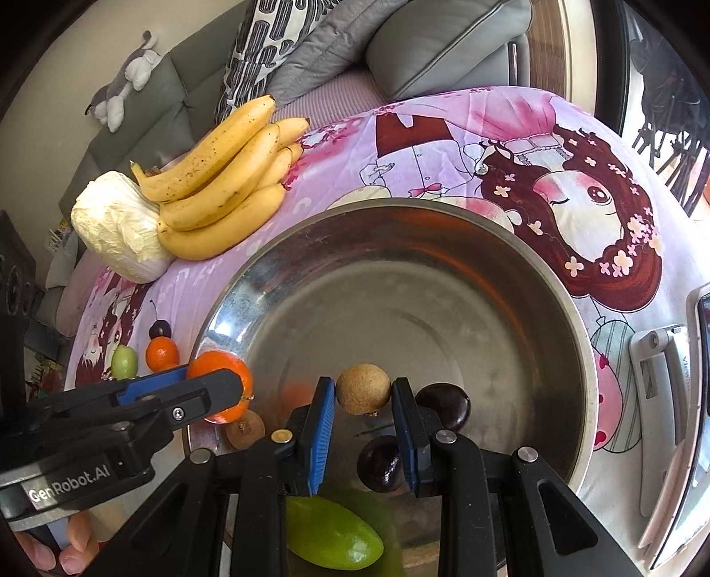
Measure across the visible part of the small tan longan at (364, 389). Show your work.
Physical span ≈ 2.3 cm
Edges: (364, 363), (364, 414)
Span in pixels = 414 - 363 = 51 px
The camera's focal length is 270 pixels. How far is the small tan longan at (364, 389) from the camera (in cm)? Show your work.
Depth = focal length · physical span / span in pixels = 270 · 2.3 / 51 = 12.2 cm
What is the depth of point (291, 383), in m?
0.167
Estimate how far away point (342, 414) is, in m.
0.148
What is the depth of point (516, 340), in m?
0.123
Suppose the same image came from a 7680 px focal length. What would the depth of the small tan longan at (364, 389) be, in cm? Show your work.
Depth = focal length · physical span / span in pixels = 7680 · 2.3 / 51 = 346.4 cm
